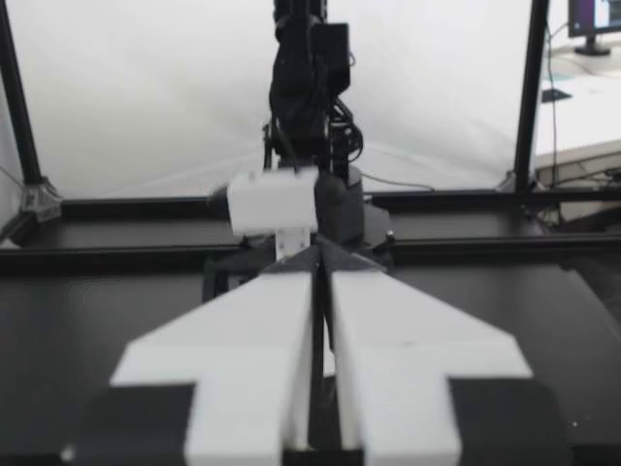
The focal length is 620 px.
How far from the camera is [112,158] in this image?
979 mm

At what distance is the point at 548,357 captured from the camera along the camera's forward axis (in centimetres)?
58.9

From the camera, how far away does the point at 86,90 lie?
927 mm

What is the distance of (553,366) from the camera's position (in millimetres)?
578

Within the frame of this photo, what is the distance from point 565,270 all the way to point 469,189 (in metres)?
0.243

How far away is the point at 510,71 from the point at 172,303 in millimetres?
570

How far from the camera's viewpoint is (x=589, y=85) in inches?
60.25

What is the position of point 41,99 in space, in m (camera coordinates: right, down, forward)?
(-0.427, -0.193, 0.916)

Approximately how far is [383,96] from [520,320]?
0.433 m

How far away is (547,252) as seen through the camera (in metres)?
0.779

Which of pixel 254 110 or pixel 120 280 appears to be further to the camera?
pixel 254 110

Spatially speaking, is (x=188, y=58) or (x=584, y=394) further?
(x=188, y=58)

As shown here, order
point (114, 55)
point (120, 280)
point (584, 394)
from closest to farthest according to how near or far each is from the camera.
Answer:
point (584, 394) < point (120, 280) < point (114, 55)

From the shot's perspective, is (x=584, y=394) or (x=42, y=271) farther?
(x=42, y=271)

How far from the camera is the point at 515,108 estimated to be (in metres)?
0.909

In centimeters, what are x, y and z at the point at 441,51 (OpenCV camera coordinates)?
(16.1, -25.8, 89.6)

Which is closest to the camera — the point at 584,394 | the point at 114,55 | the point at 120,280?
the point at 584,394

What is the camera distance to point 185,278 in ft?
2.451

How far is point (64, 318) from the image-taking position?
67.3 cm

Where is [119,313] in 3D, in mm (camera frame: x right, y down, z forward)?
(-231, 92, 681)

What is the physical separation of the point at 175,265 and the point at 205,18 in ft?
1.241

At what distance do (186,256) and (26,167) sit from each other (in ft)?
1.056

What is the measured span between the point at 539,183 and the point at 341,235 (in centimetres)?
36.3
